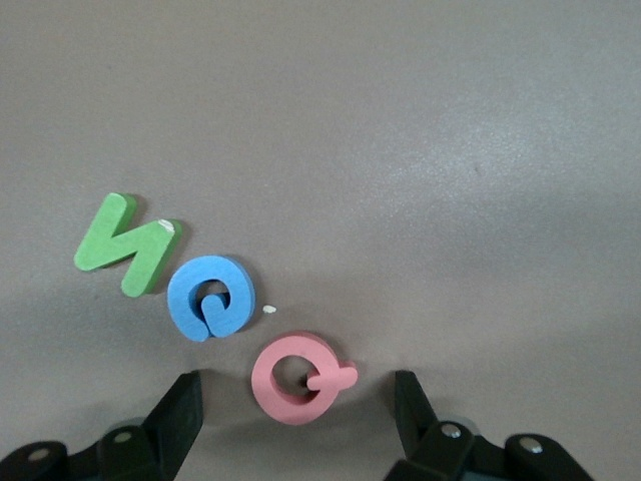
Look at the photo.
| the blue round letter near 207,297 distance from viewpoint | 0.143 m |
| camera-to-point at 438,188 distance | 0.148 m |
| depth at the point at 249,30 | 0.150 m |
| the point at 407,182 depth (from camera) | 0.149 m |
